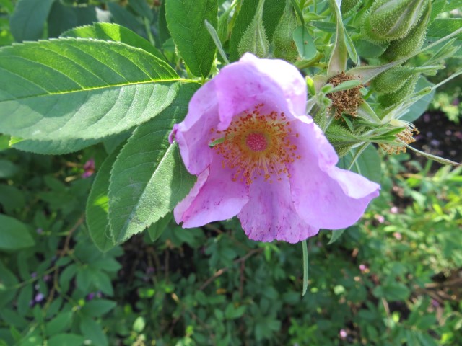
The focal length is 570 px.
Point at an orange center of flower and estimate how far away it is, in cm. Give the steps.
Location: (257, 146)
Edge pixels: (213, 149), (297, 136)
Size in pixels = √((297 - 213)² + (149 - 136)²) = 85 px
True size ≈ 2.3 cm
Depth = focal length · true size / size in pixels = 570 · 2.3 / 85 = 15.4 cm
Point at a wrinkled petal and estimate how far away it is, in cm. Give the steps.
Location: (235, 102)
Edge pixels: (170, 140), (293, 66)
Size in pixels = √((293 - 170)² + (140 - 66)²) = 144 px
True size ≈ 3.2 cm
Depth = focal length · true size / size in pixels = 570 · 3.2 / 144 = 12.7 cm
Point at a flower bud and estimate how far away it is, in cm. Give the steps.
Location: (400, 77)
Edge pixels: (372, 86), (441, 65)
Size in pixels = √((441 - 372)² + (86 - 65)²) = 72 px
True size ≈ 1.8 cm
Depth = focal length · true size / size in pixels = 570 · 1.8 / 72 = 14.2 cm
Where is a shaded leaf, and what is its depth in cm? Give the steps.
Location: (149, 174)
Edge pixels: (122, 240), (185, 84)
Size in pixels = √((185 - 122)² + (240 - 84)²) = 168 px
True size ≈ 4.0 cm
Depth = focal length · true size / size in pixels = 570 · 4.0 / 168 = 13.6 cm
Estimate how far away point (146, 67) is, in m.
0.137
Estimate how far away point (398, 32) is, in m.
0.133
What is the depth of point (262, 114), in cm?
15.2
